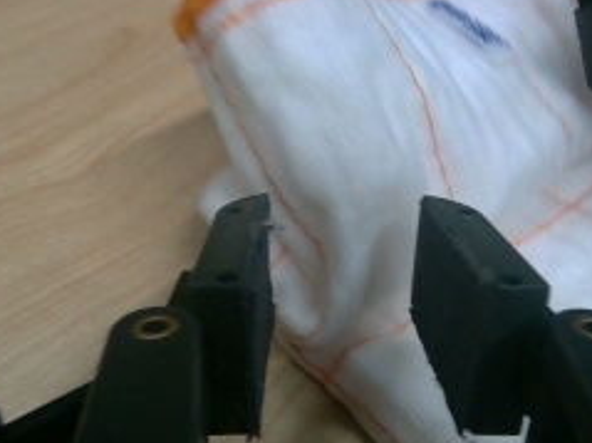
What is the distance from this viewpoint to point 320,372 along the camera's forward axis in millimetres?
116

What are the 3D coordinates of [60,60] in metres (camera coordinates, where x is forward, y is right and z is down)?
(0.177, -0.078, -0.053)

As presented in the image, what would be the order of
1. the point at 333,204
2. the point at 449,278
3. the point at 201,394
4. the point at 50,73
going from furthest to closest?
the point at 50,73, the point at 333,204, the point at 449,278, the point at 201,394

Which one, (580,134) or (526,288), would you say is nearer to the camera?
(526,288)

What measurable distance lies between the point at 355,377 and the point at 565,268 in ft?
0.22

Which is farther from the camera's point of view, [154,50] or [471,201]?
[154,50]

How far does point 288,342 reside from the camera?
11.5cm

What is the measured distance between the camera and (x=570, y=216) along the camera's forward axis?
14.9 centimetres

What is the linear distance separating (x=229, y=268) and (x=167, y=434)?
2.7 centimetres

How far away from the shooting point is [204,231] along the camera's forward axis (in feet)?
0.46

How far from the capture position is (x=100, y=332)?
0.12 m

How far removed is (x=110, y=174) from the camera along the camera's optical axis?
0.492 feet

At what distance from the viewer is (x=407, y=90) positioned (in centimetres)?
10.7

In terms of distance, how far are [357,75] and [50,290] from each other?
0.09 m

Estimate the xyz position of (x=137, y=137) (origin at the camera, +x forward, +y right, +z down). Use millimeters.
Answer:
(159, -47, -25)

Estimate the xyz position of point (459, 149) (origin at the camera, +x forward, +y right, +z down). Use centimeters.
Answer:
(11.4, 3.5, -1.5)

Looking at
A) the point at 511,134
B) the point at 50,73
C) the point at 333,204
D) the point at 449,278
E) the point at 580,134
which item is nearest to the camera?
the point at 449,278

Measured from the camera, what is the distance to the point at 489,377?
0.238 feet

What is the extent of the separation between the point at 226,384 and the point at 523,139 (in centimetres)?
9.5

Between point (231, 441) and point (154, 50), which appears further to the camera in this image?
point (154, 50)

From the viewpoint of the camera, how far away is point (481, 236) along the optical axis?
0.271ft

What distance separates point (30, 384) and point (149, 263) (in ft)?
0.12

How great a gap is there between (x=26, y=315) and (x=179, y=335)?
75 mm
